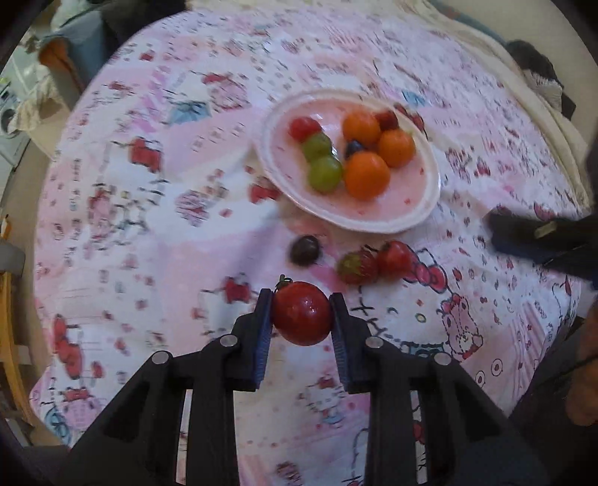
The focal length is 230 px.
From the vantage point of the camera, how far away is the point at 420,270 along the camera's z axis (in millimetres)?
189

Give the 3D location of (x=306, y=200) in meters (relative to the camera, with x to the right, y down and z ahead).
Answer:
(0.005, -0.031, 0.182)

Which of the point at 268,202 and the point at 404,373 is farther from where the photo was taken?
the point at 268,202

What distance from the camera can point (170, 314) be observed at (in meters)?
0.142

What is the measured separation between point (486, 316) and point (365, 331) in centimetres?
17.8

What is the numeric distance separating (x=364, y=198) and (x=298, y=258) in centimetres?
8.3

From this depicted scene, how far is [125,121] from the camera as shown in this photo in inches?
7.20

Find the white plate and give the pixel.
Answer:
(373, 224)

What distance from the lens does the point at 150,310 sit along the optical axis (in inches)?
5.47

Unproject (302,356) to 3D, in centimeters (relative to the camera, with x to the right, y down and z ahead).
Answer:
(0.1, 8.3, 14.9)

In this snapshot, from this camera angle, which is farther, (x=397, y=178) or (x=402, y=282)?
(x=397, y=178)

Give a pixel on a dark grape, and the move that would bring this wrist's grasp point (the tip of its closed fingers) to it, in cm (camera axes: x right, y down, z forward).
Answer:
(305,249), offset (0.4, -2.8, 4.3)

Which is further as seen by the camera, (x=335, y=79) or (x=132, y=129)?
(x=335, y=79)

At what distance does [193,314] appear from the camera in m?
0.145

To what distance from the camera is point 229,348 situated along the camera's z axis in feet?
0.234

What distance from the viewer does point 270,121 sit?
21.2 centimetres

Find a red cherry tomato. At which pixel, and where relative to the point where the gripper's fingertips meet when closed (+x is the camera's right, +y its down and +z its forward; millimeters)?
[302, 313], offset (1, -1, -29)

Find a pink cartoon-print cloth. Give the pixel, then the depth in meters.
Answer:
(149, 224), 0.169 meters

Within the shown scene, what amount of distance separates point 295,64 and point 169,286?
1.127 feet

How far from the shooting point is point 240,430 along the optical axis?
11.3 cm

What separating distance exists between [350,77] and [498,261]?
0.321 metres
